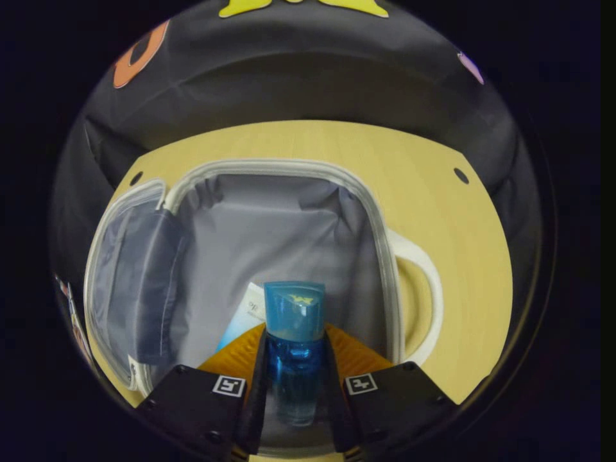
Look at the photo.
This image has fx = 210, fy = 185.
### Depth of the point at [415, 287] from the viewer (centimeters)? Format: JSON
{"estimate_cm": 26.0}

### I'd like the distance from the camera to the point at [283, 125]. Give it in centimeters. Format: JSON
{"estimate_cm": 49.1}

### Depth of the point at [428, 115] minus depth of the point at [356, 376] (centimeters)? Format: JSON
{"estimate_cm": 37.7}

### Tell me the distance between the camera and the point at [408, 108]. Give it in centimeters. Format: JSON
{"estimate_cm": 43.8}

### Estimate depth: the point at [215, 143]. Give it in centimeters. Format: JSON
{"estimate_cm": 45.3}

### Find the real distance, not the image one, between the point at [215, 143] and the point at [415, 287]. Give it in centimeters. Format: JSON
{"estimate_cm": 54.4}

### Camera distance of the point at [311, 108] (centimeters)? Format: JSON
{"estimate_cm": 47.8}

